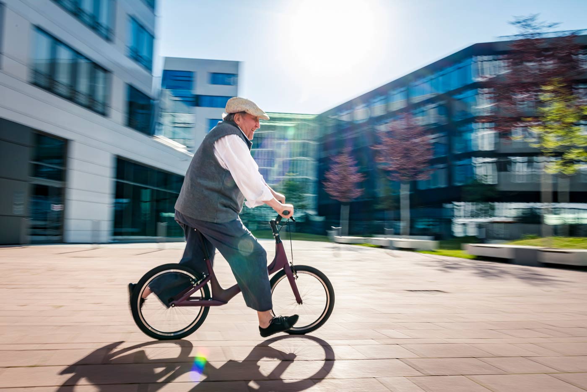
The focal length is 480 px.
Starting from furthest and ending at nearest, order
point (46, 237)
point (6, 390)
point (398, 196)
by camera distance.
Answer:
1. point (398, 196)
2. point (46, 237)
3. point (6, 390)

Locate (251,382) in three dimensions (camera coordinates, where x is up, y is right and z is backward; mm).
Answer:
(-1056, -238, -2736)

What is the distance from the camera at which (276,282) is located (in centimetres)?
388

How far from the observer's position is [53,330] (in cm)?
393

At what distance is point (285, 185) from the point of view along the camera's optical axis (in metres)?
53.0

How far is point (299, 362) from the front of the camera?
10.5ft

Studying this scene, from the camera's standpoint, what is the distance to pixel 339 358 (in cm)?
331

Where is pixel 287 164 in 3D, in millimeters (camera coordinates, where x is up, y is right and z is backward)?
(3703, -711, -56625)

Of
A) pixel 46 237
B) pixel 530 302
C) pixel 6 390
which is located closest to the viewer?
pixel 6 390

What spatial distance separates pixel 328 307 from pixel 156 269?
1.42 m

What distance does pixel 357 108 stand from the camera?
48.3m

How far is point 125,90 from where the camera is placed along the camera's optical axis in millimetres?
22375

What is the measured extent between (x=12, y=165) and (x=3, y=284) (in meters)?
9.73

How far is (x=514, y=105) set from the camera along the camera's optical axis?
18625 millimetres

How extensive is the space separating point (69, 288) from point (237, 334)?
11.6ft

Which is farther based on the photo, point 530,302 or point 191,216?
point 530,302

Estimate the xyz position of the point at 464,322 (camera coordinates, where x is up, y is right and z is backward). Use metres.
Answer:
(-1.25, 1.69, -4.77)

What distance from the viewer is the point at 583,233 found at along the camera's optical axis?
26547mm

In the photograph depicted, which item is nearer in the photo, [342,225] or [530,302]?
[530,302]

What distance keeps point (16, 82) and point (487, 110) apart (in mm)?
19073

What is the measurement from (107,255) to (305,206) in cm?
4066

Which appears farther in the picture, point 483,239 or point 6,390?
point 483,239

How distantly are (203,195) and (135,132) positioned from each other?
21312mm
